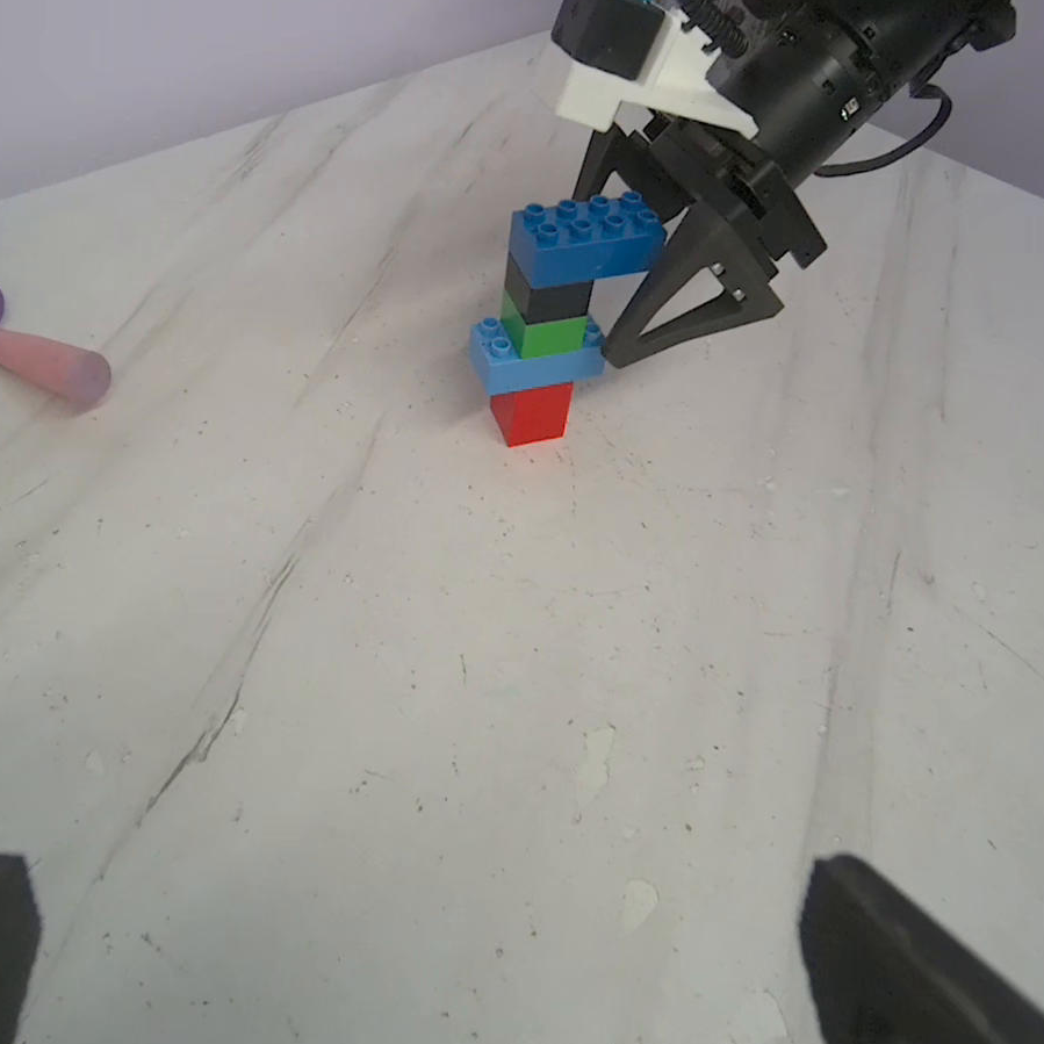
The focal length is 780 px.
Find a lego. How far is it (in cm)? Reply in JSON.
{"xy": [576, 242], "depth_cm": 35.4}
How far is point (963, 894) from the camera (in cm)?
28.7
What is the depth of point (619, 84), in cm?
31.7
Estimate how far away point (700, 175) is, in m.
0.345
